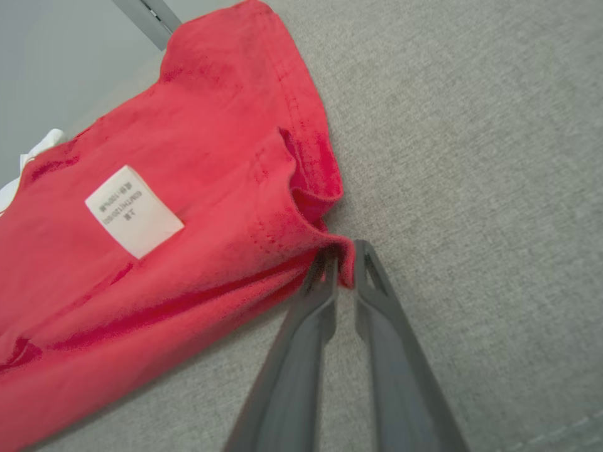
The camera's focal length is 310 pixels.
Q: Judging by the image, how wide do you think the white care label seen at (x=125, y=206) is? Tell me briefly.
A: Somewhere near 3.1 cm.
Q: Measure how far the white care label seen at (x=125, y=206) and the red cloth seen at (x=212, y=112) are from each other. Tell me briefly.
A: ~7.9 cm
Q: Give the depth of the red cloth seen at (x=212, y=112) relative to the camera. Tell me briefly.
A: Depth: 17.5 cm.
